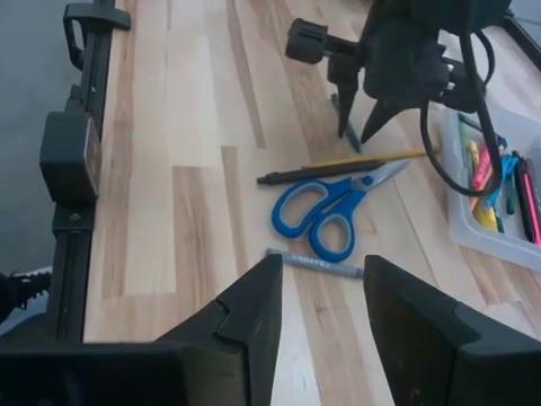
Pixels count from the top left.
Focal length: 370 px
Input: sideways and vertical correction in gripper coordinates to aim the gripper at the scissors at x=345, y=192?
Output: Right by 0.040 metres; down by 0.052 metres.
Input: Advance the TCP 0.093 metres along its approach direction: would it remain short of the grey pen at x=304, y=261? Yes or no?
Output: Yes.
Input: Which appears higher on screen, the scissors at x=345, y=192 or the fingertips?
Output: The scissors at x=345, y=192.
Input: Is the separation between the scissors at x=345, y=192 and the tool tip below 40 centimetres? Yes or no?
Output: Yes.
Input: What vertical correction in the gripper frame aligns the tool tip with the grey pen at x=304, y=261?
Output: Down by 0.087 metres.
